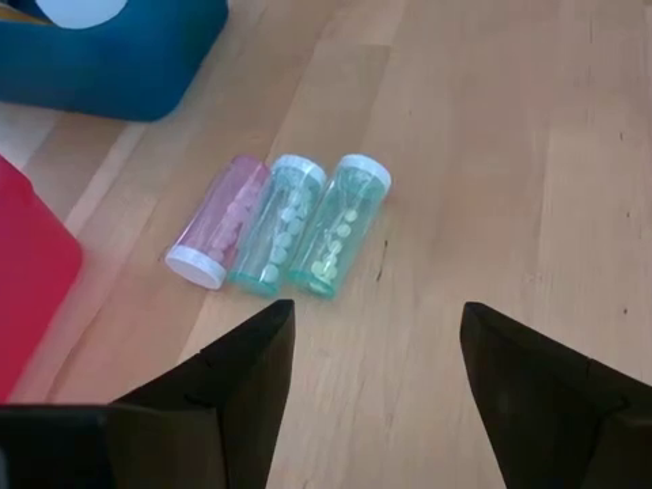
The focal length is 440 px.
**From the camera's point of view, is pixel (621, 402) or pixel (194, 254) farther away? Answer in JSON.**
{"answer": "pixel (194, 254)"}

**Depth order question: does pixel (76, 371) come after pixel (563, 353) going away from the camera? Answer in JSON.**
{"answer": true}

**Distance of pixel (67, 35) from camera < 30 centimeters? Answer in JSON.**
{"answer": true}

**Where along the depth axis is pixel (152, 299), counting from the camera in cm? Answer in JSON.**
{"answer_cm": 21}

